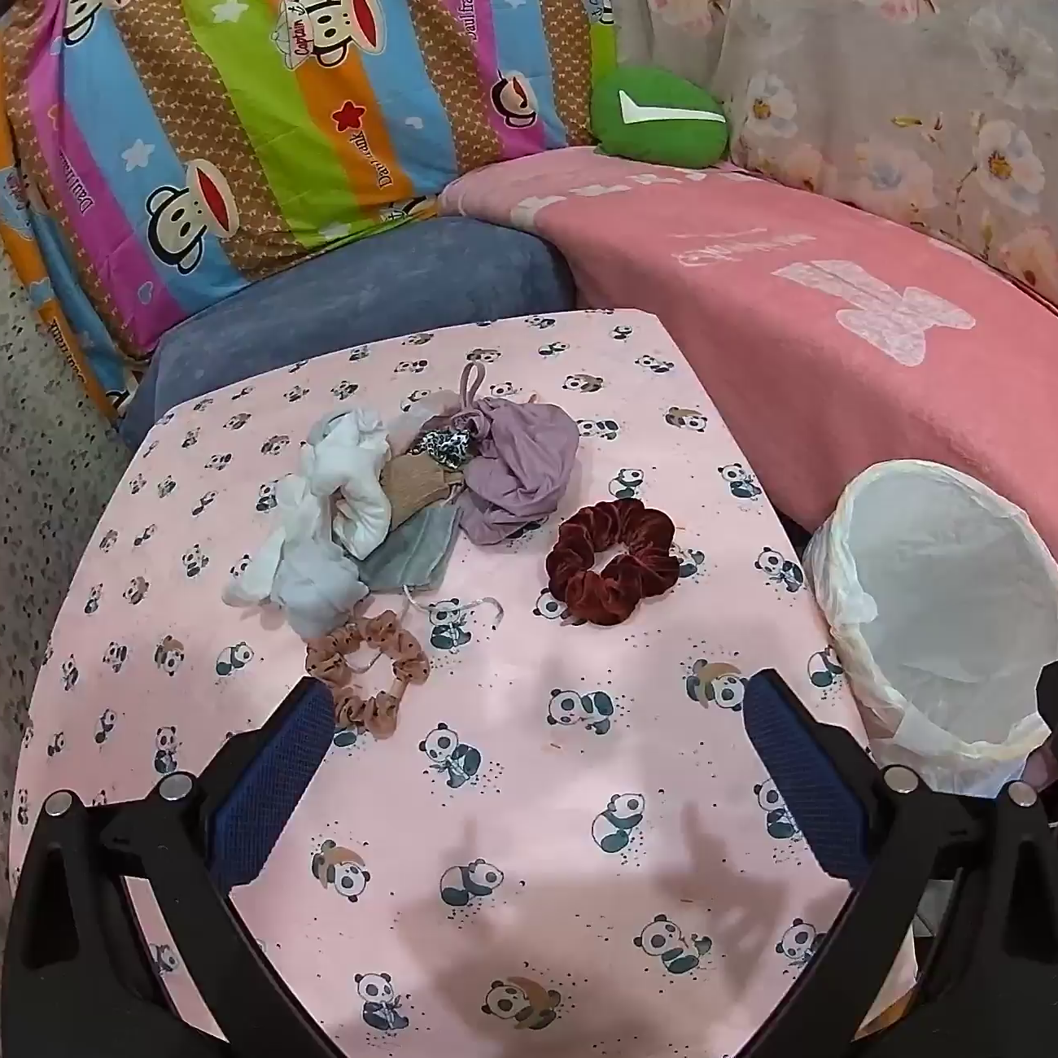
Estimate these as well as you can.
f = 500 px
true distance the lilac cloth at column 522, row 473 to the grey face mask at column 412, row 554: 0.089 meters.
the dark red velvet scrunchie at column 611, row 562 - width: 0.087 meters.
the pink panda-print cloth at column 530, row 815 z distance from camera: 0.222 meters.
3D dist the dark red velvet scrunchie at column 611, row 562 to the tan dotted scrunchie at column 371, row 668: 0.158 meters.
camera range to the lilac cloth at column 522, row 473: 0.308 meters.
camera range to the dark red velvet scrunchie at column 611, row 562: 0.297 meters.
